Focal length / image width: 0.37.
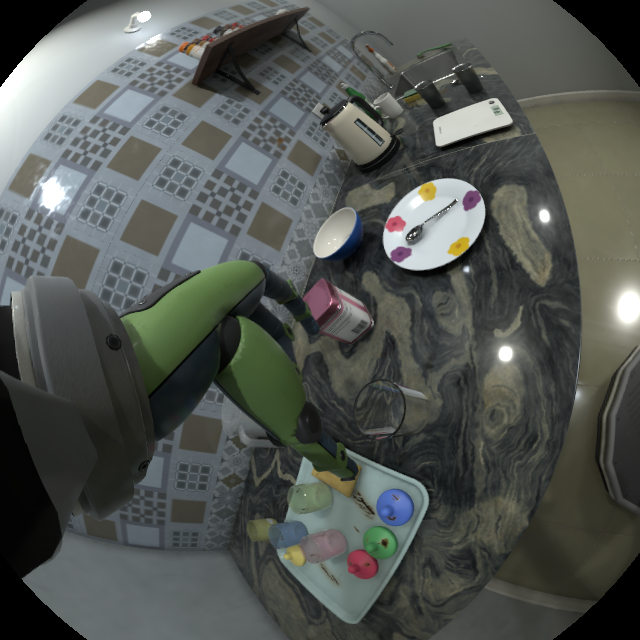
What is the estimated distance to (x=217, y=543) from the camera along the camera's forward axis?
1.713ft

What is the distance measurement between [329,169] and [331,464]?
871 millimetres

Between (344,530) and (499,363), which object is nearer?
(499,363)

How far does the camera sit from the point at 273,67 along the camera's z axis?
54.0cm

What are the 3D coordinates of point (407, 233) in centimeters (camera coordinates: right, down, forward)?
(18.3, -18.1, 45.4)

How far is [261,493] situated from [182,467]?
0.755ft

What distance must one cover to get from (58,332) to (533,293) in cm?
40.3

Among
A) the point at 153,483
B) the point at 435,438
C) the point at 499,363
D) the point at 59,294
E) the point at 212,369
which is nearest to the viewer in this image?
the point at 59,294

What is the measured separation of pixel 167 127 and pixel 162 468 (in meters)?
0.918

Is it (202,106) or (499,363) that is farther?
(202,106)

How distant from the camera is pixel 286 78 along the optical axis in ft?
1.906

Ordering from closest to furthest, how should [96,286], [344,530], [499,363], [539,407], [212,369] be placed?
[212,369], [539,407], [499,363], [344,530], [96,286]

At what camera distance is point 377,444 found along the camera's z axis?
35.2 cm

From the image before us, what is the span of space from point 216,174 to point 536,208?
712 mm

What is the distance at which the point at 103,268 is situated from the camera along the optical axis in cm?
36.9

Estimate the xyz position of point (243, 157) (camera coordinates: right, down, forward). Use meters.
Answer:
(-0.218, -0.464, 0.547)

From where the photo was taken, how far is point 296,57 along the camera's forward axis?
586 millimetres

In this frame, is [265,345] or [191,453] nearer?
[265,345]

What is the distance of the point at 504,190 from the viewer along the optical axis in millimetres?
296

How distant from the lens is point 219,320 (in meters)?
0.074

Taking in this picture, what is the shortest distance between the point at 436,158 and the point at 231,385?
64.9 centimetres

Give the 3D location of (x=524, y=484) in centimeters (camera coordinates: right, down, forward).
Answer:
(24.8, 19.9, 16.2)

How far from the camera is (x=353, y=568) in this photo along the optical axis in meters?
0.232
